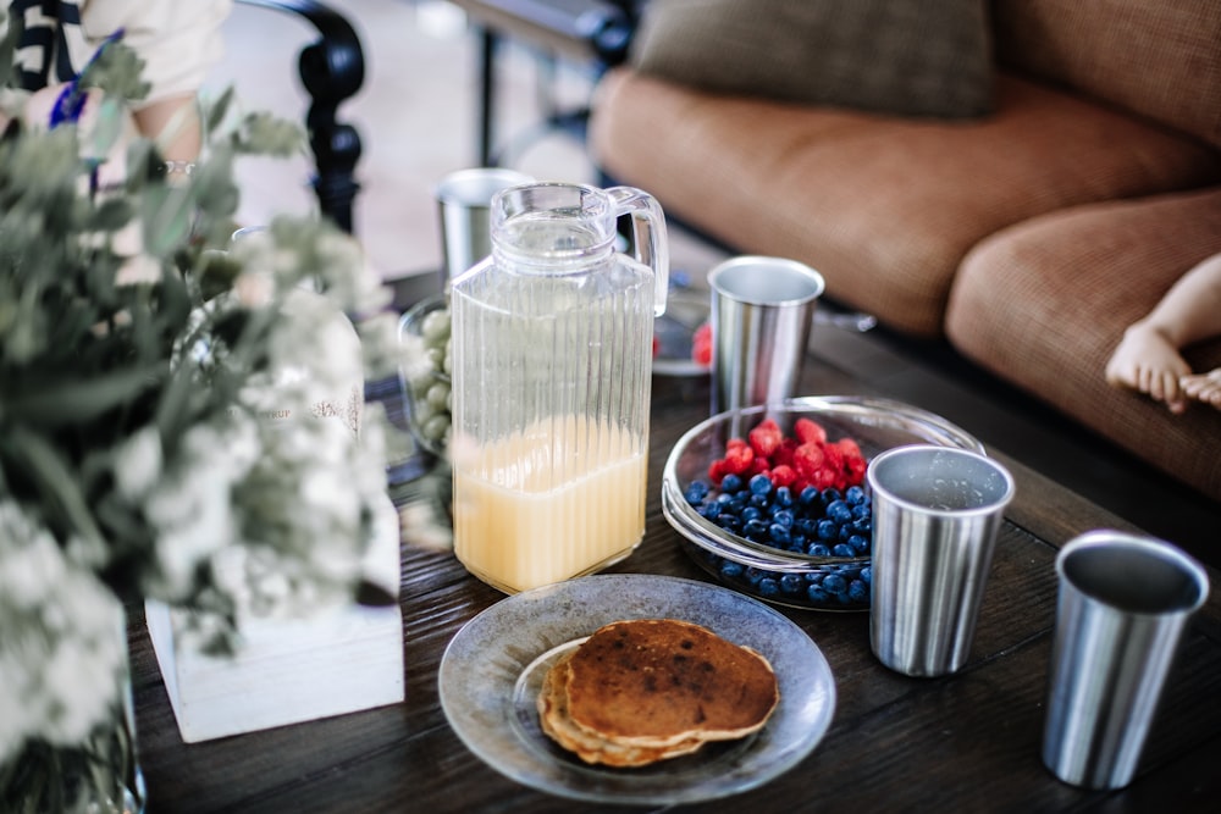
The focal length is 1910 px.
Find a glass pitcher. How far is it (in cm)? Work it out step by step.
Pixel: (556, 385)
Opposite edges: (530, 586), (578, 187)
Size in pixels = sqrt((578 - 530)^2 + (586 - 187)^2) = 402 px
Physical size: about 23.0 cm
Depth = focal length * physical size / size in pixels = 1910 * 23.0 / 402 = 109.3 cm
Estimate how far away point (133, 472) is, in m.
0.765
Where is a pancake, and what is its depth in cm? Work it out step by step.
Pixel: (655, 692)
Opposite edges: (537, 704), (774, 680)
Size in pixels = sqrt((774 - 537)^2 + (704 - 680)^2) = 238 px
Physical size: about 12.6 cm
Depth = focal length * physical size / size in pixels = 1910 * 12.6 / 238 = 101.1 cm
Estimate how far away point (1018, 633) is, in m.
1.104
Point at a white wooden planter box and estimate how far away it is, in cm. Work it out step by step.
Pixel: (287, 662)
Opposite edges: (170, 701), (402, 625)
Size in pixels = sqrt((402 - 170)^2 + (701 - 625)^2) = 244 px
Physical size: about 12.8 cm
Depth = focal length * physical size / size in pixels = 1910 * 12.8 / 244 = 100.2 cm
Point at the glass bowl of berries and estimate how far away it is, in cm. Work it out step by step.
Pixel: (791, 493)
Opposite edges: (681, 542), (952, 425)
Size in pixels = sqrt((952 - 681)^2 + (542 - 425)^2) = 295 px
Physical size: about 18.4 cm
Depth = focal length * physical size / size in pixels = 1910 * 18.4 / 295 = 119.1 cm
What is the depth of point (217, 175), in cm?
82.6
